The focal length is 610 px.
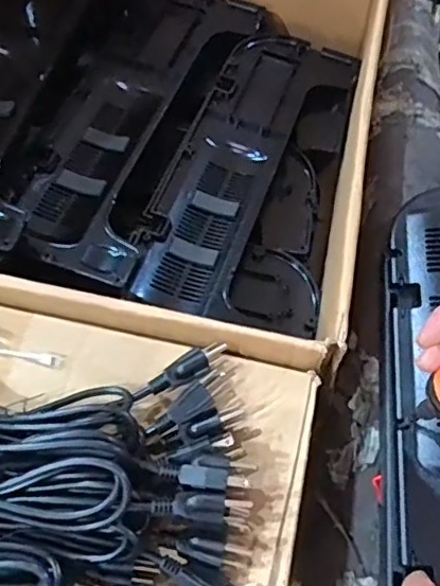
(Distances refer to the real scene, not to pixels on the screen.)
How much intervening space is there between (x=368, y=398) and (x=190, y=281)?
0.769 ft

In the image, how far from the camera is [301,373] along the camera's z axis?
0.509m

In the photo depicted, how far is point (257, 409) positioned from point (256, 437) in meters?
0.022

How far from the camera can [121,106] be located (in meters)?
0.761

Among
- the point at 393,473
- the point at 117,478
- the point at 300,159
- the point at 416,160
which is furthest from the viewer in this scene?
the point at 300,159

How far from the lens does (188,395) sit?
0.485 meters

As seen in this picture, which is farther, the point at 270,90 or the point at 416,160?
the point at 270,90

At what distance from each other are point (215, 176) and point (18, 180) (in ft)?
0.745

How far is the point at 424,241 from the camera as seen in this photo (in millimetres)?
561

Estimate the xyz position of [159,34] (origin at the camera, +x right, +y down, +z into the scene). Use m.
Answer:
(-0.080, -0.343, 0.804)

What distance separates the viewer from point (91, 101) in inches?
29.99

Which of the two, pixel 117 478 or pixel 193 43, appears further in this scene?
pixel 193 43

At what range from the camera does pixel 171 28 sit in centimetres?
81.7

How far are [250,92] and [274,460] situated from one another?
504 millimetres

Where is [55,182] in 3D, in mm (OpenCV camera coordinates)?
(-188, -127, 705)

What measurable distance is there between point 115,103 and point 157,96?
53 mm

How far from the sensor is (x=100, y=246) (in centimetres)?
66.3

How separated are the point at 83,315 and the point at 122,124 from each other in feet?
1.041

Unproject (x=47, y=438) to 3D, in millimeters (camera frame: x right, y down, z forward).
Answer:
(-123, 103, 443)

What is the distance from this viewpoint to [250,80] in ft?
2.652

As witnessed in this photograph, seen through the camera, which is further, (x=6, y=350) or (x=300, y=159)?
(x=300, y=159)

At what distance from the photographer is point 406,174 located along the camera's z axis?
656 millimetres

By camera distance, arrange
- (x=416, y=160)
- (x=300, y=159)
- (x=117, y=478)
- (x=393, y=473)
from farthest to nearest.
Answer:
1. (x=300, y=159)
2. (x=416, y=160)
3. (x=393, y=473)
4. (x=117, y=478)
